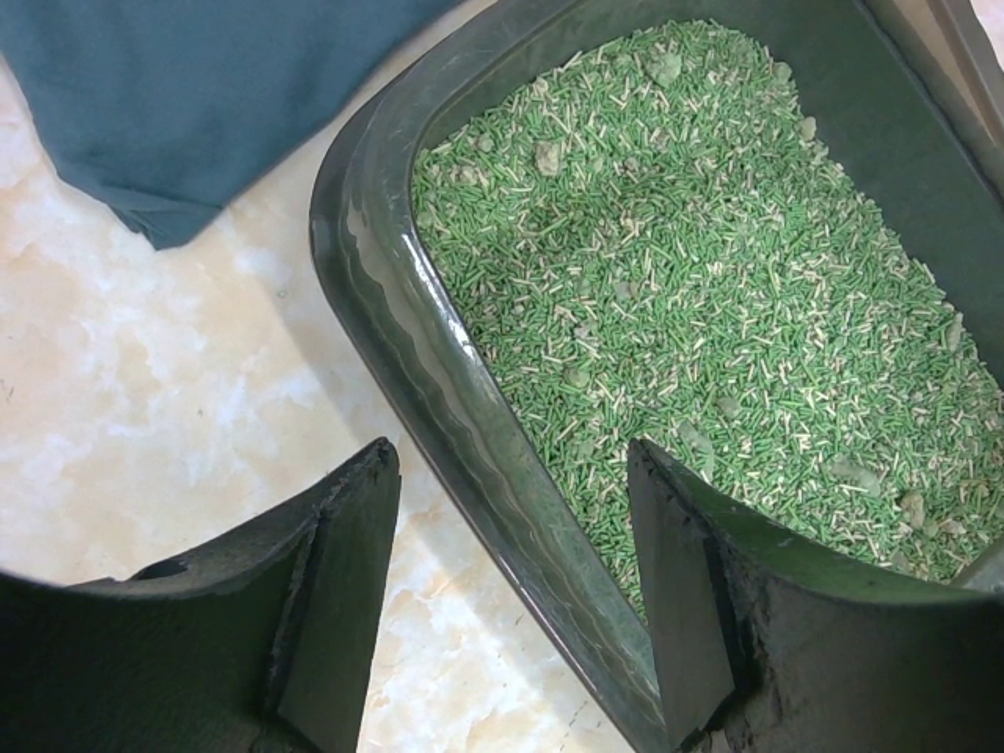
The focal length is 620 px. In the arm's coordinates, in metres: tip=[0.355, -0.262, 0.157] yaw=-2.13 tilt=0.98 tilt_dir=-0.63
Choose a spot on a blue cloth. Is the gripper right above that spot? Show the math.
Blue cloth: pixel (165, 102)
Where the gripper would land: (502, 453)
Error right in the image ≈ -0.134 m
Error up in the image ≈ 0.142 m
Image right, in the arm's axes = (cos(yaw), sin(yaw)) = (cos(-2.13), sin(-2.13)) = (-0.531, -0.848)
Image up, in the arm's axes = (-sin(yaw), cos(yaw)) = (0.848, -0.531)
Move = error right × image right + error up × image up = -0.134 × (-0.531, -0.848) + 0.142 × (0.848, -0.531) = (0.192, 0.038) m
Goal = tip + move = (0.355, -0.262) + (0.192, 0.038) = (0.547, -0.224) m
Length of the move = √(0.192² + 0.038²) = 0.196 m
Lined up (within 0.02 m)? 0.196 ≥ 0.02, so no
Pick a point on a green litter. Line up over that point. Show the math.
Green litter: pixel (664, 265)
Where the gripper would land: (502, 453)
Error right in the image ≈ 0.077 m
Error up in the image ≈ 0.081 m
Image right, in the arm's axes = (cos(yaw), sin(yaw)) = (cos(-2.13), sin(-2.13)) = (-0.531, -0.848)
Image up, in the arm's axes = (-sin(yaw), cos(yaw)) = (0.848, -0.531)
Move = error right × image right + error up × image up = 0.077 × (-0.531, -0.848) + 0.081 × (0.848, -0.531) = (0.028, -0.108) m
Goal = tip + move = (0.355, -0.262) + (0.028, -0.108) = (0.383, -0.370) m
Length of the move = √(0.028² + (-0.108)²) = 0.112 m
Lined up before the move (within 0.02 m)? 0.112 ≥ 0.02, so no
